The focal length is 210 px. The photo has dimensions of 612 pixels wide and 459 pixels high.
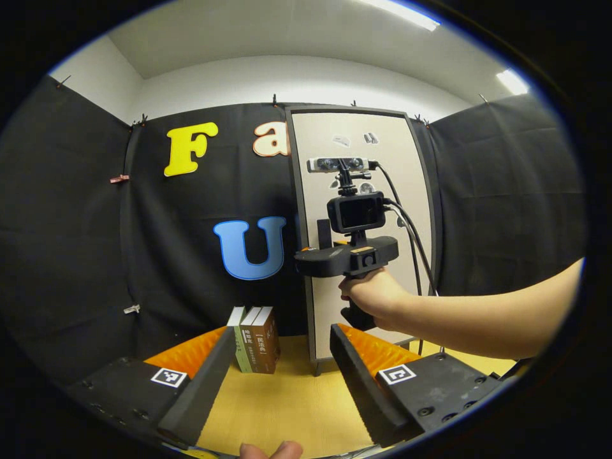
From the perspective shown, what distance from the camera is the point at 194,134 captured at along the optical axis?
2.607 feet

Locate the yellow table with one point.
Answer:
[280,407]

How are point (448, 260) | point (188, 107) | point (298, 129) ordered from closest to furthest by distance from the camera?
point (298, 129) → point (188, 107) → point (448, 260)

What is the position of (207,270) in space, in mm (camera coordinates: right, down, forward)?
(-440, 212, 824)

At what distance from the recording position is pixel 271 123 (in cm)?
88.8

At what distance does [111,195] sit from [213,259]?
1.964ft

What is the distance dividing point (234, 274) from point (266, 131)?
0.791 metres

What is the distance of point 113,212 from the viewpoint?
0.585 meters

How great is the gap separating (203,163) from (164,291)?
0.713 metres

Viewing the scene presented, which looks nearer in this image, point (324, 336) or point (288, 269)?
point (324, 336)

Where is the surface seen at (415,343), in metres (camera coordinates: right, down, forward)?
(0.473, 0.519, 0.620)

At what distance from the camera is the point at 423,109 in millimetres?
1073

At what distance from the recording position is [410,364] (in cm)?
7.0

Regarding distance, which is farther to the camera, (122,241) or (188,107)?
(188,107)

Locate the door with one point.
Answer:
[366,140]

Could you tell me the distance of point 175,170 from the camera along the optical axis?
771 millimetres

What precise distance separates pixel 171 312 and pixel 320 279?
0.775 meters

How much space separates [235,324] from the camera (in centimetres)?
52.9

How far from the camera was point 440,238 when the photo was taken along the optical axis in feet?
3.197
